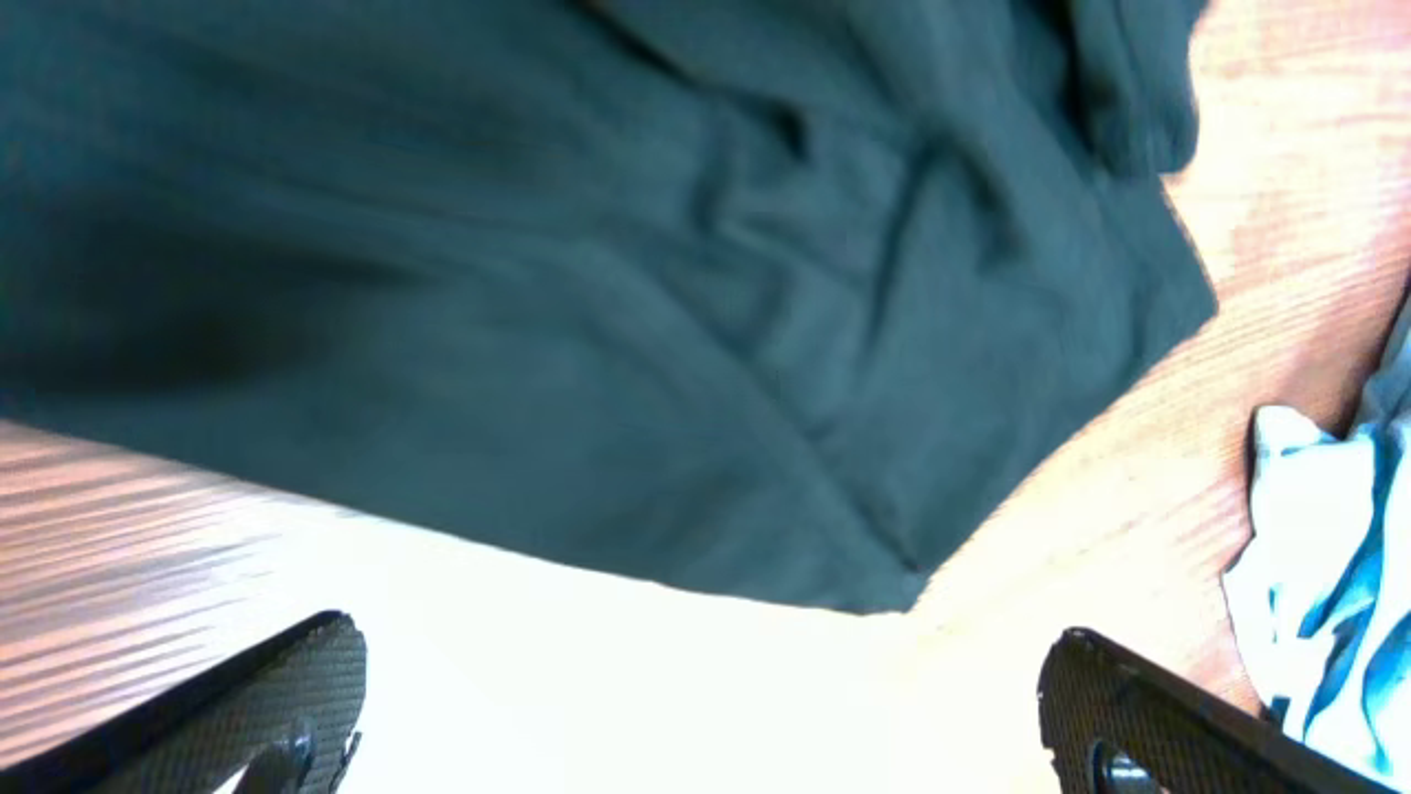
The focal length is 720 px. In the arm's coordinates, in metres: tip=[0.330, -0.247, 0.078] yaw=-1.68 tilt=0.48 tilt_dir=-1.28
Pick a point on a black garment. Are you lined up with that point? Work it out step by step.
Black garment: pixel (649, 287)
Spot straight below the gripper: (544, 446)
Error right in the picture ≈ 0.027 m
Error up in the picture ≈ 0.037 m
Picture right, in the arm's axes = (cos(yaw), sin(yaw)) = (cos(-1.68), sin(-1.68)) = (-0.109, -0.994)
Picture up, in the arm's axes = (-sin(yaw), cos(yaw)) = (0.994, -0.109)
Move = error right × picture right + error up × picture up = 0.027 × (-0.109, -0.994) + 0.037 × (0.994, -0.109) = (0.034, -0.031) m
New position = tip + move = (0.330, -0.247) + (0.034, -0.031) = (0.364, -0.278) m
Distance to move = √(0.034² + (-0.031)²) = 0.046 m
Lined up (within 0.02 m)? 0.046 ≥ 0.02, so no
